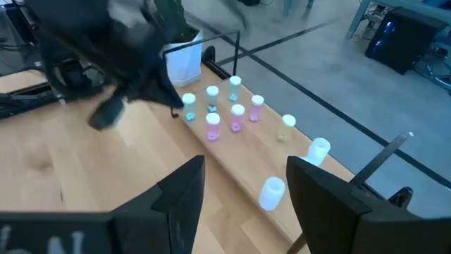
If I crop a thin strip at a time from the left side, which of the small whitish cylindrical bottle at (289, 120) or the pink bottle at (213, 119) stays in the picture longer?
the small whitish cylindrical bottle
If the photo were cut along a vertical line running between the small whitish cylindrical bottle at (289, 120) and the pink bottle at (213, 119), which piece would hold the pink bottle at (213, 119), the left or right one?
left
